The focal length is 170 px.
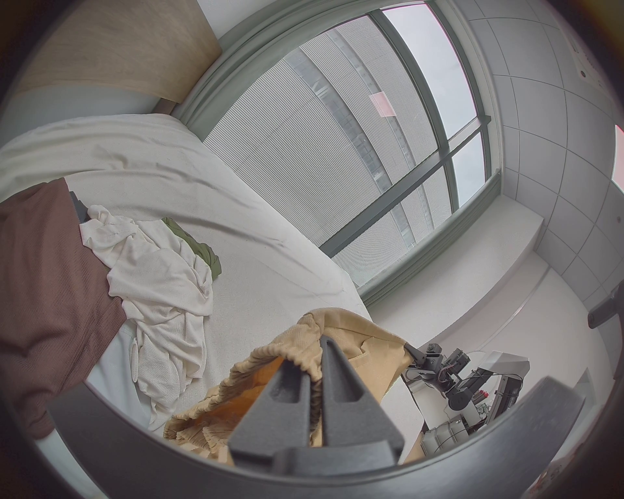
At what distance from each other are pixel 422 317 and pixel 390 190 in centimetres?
146.6

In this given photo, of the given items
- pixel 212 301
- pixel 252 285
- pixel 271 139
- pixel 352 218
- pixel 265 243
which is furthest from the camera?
pixel 352 218

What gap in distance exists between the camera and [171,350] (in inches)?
6.15

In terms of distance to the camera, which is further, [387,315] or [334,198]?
[387,315]

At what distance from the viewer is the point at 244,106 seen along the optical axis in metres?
0.816

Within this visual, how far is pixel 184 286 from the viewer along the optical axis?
22.2 centimetres

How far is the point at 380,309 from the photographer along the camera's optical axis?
78.06 inches

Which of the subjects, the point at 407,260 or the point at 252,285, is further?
the point at 407,260

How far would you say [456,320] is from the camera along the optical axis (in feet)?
4.670

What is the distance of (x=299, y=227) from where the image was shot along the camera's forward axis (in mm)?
1425

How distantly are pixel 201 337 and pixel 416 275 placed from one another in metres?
2.280

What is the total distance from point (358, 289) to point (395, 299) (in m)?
0.525

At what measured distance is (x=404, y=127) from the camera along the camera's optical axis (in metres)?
1.124

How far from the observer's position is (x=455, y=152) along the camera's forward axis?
3.969 ft

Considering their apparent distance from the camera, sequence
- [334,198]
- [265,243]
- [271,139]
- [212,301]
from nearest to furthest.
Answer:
1. [212,301]
2. [265,243]
3. [271,139]
4. [334,198]

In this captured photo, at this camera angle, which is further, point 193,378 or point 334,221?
point 334,221

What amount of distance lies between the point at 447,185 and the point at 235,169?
2130 millimetres

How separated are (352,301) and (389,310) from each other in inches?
42.29

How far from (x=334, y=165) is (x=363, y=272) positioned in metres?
1.153

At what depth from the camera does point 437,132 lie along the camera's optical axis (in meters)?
1.183

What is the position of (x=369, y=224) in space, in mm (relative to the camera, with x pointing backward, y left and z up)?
(-1462, -516, 223)

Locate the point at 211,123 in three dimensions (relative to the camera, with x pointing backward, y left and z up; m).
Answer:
(-0.752, 0.590, 0.739)

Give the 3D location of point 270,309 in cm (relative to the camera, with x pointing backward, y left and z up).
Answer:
(-43.9, 11.2, -16.4)
